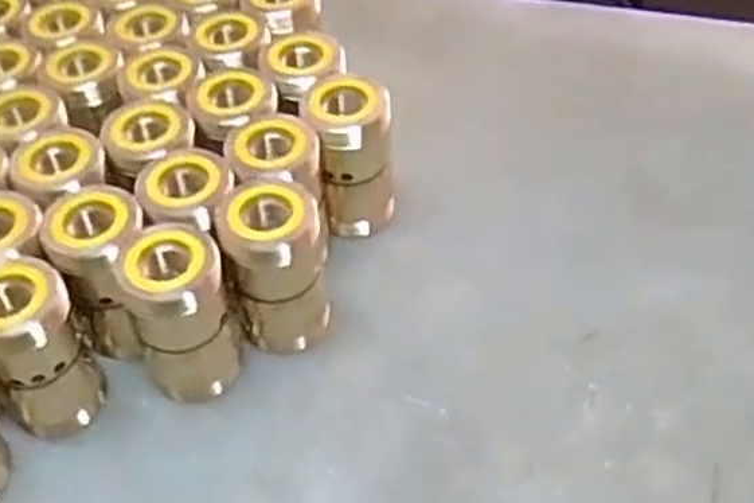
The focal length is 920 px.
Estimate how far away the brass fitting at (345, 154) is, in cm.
43.7
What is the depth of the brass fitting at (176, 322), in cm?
38.4
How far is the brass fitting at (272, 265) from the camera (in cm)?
40.0
